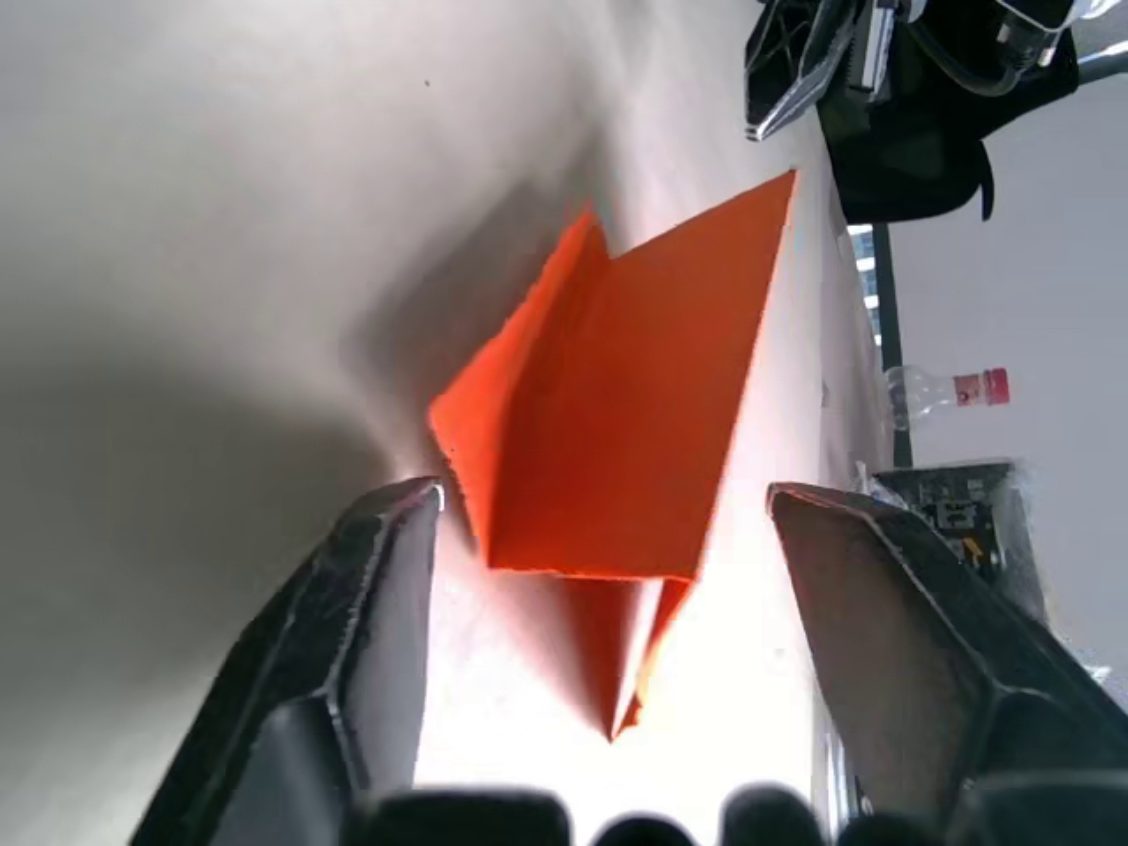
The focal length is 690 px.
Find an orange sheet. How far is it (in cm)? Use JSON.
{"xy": [586, 423], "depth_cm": 13.9}
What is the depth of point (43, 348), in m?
0.065
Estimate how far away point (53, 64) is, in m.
0.069
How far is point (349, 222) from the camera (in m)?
0.102
